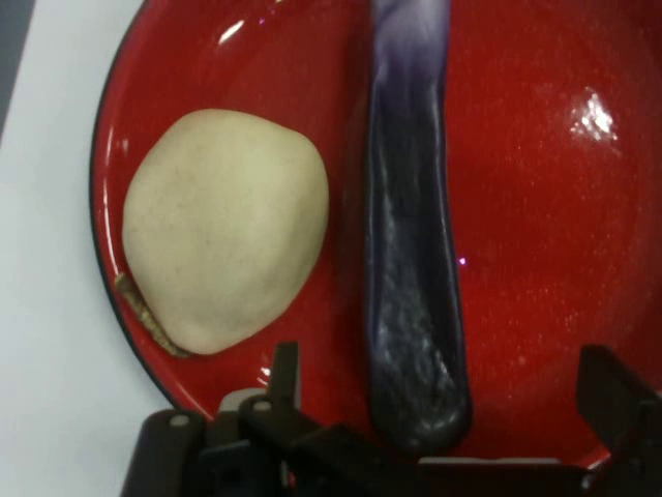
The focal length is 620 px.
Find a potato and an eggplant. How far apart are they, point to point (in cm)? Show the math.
Potato: pixel (222, 273), depth ≈ 20.8 cm
Eggplant: pixel (414, 260), depth ≈ 21.8 cm
Gap across the image ≈ 6.5 cm
Depth gap = 21.8 − 20.8 = 1.0 cm
Distance = √(gap across the image² + depth gap²) = √(6.5² + 1.0²) = 6.6 cm
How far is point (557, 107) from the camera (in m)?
0.243
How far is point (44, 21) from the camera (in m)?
0.279
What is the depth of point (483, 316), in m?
0.245
